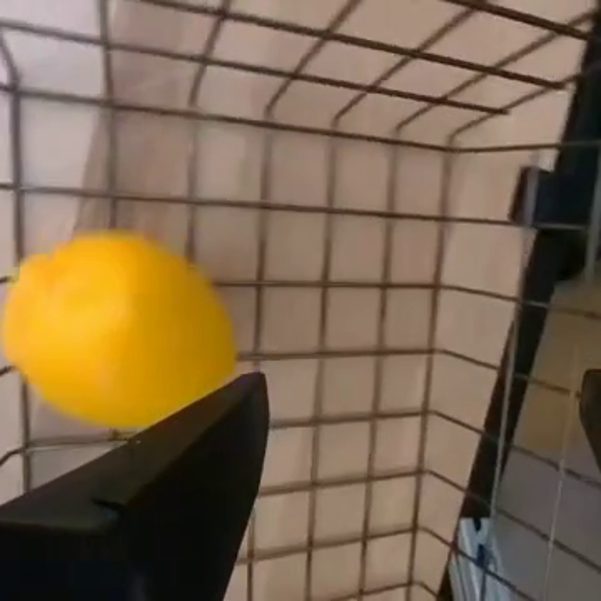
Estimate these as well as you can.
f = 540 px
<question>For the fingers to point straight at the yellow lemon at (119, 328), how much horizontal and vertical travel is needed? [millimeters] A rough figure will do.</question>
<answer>left by 76, up by 2</answer>
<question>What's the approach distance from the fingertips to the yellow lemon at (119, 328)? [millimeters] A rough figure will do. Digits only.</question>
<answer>34</answer>
